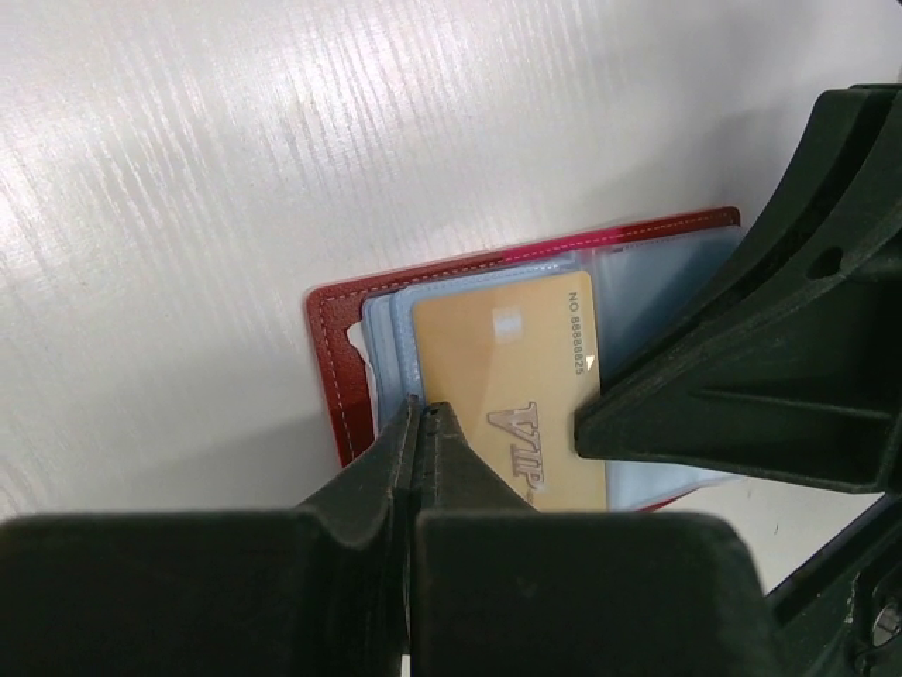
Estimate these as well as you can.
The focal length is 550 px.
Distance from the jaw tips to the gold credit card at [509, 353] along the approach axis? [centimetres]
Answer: 1.7 cm
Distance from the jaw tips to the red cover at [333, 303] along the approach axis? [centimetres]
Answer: 1.9 cm
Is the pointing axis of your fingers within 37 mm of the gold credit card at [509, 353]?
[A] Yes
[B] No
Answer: [A] Yes
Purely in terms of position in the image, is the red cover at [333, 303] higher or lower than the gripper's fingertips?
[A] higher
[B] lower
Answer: [A] higher
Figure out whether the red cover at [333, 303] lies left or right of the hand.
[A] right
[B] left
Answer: [B] left
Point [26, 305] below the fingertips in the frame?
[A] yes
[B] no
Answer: [B] no
